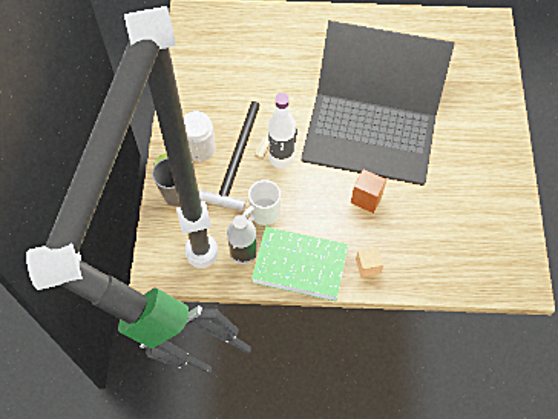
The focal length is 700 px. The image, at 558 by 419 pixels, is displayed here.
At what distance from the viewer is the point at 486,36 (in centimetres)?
186.2

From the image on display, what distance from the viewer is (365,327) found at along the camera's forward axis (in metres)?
2.346

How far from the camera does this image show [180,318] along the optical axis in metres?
0.980

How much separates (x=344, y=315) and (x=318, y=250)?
88.5 cm

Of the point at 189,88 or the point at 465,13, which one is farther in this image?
the point at 465,13

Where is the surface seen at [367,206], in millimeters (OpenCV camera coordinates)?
(201, -7, 1595)

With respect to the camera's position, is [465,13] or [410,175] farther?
[465,13]

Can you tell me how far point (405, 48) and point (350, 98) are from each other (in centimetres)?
18.3

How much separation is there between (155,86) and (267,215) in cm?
57.5

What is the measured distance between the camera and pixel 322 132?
5.579 feet

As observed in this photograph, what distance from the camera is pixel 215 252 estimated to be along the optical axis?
152.7cm

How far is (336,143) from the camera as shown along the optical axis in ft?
5.531

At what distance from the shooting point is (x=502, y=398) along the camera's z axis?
2.233 m

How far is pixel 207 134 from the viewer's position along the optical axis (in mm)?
1596

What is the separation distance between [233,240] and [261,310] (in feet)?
3.154

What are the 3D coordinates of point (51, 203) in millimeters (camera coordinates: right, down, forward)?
(-550, -15, 1693)
